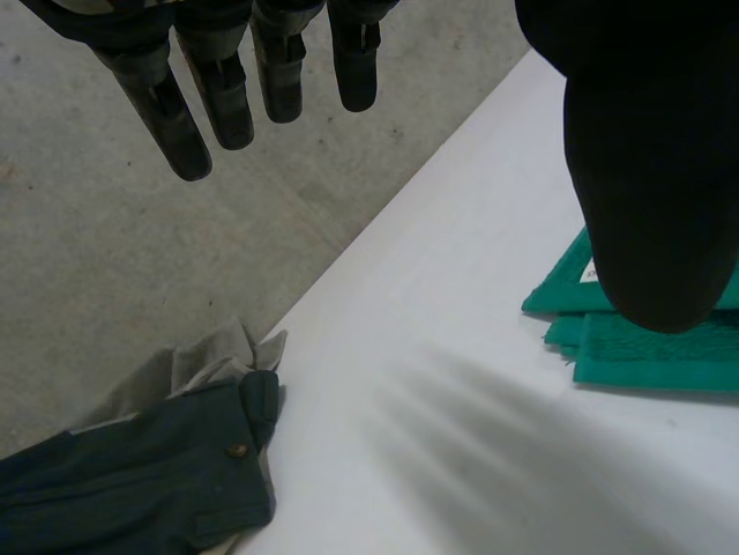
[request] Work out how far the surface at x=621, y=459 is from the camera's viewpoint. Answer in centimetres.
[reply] It's roughly 20.8 centimetres from the lens.
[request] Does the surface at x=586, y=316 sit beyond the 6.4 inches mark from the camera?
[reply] yes
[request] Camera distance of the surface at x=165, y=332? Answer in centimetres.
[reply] Around 67.6 centimetres.
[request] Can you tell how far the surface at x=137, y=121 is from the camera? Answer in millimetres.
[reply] The depth is 633 millimetres.
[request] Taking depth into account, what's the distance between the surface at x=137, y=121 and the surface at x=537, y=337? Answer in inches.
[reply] About 24.0 inches.
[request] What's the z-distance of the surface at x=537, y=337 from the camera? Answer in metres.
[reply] About 0.300 metres.
